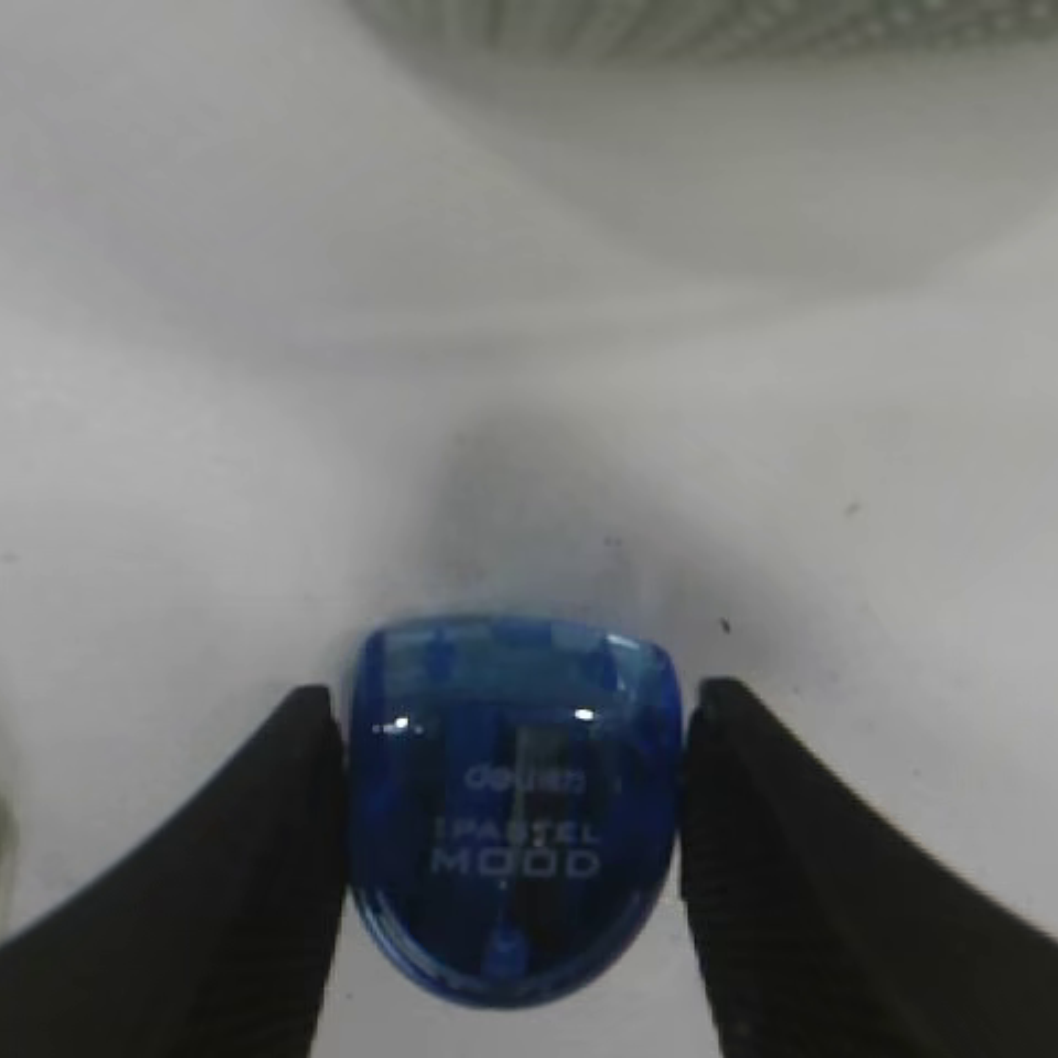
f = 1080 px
How wide is the sharpener where the fingers would close on it in inches? Reply in plain English.
Answer: Just about 1.4 inches.
Could you estimate how far the sharpener is from the camera in inches? Reply in plain English.
Answer: Somewhere near 4.4 inches.
